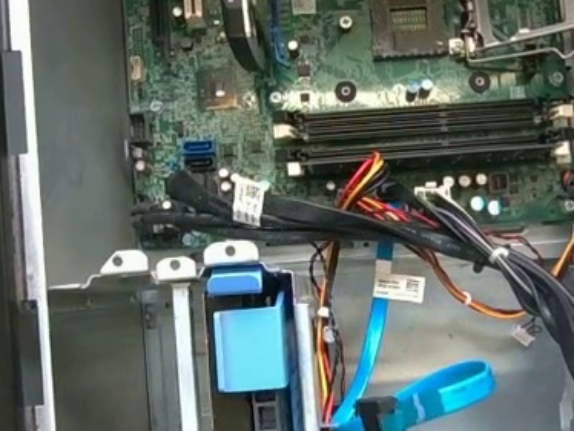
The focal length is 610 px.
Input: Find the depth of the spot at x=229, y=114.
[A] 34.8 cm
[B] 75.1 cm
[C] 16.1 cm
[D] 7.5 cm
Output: [A]
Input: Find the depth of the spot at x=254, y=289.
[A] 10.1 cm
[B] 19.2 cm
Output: [B]
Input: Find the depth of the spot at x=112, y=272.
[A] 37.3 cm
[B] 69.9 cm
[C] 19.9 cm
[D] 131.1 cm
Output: [C]
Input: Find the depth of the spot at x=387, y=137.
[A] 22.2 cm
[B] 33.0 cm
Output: [B]
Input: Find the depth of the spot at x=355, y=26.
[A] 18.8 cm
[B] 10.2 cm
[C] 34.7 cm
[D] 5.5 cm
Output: [C]
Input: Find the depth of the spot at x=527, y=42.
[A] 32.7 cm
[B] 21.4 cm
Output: [A]
